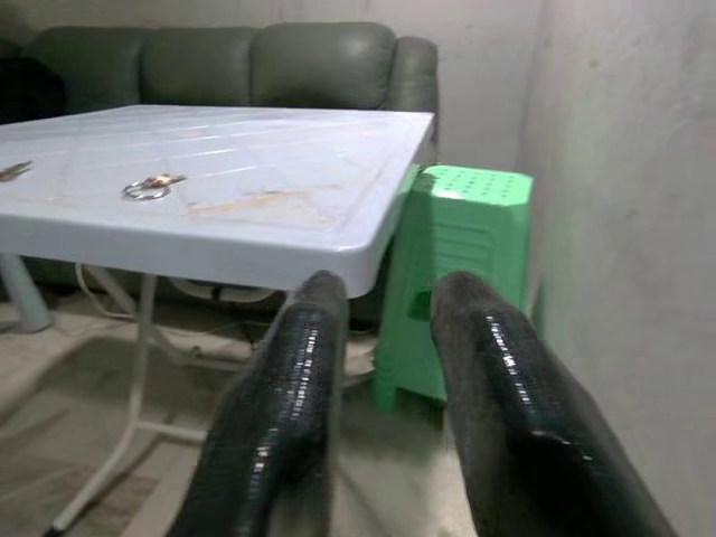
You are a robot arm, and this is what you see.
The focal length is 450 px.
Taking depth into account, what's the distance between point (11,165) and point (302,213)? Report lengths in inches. 15.3
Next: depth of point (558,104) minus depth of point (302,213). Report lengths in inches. 27.2
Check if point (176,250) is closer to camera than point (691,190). Yes
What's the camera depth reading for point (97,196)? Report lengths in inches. 16.7
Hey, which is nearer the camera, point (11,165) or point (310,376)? point (310,376)
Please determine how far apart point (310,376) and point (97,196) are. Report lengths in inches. 17.3
